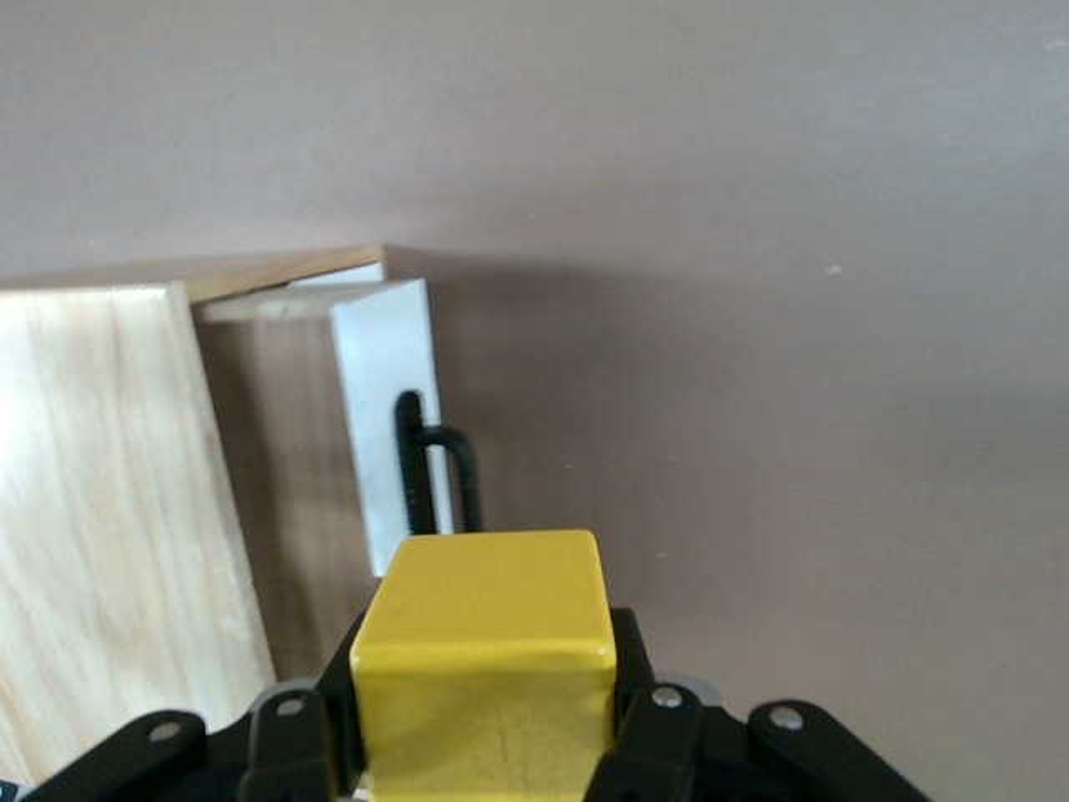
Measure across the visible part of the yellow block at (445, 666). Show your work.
Actual span ≈ 5.0 cm
Endpoints: (351, 666), (615, 666)
Apparent span = 615 - 351 = 264 px
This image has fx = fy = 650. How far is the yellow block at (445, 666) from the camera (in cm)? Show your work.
Distance from the camera = focal length · actual span / apparent span = 650 · 5.0 / 264 = 12.3 cm
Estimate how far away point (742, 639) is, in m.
0.506
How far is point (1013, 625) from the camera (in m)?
0.443
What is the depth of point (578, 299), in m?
0.460
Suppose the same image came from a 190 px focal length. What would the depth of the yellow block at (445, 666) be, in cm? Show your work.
Distance from the camera = focal length · actual span / apparent span = 190 · 5.0 / 264 = 3.6 cm
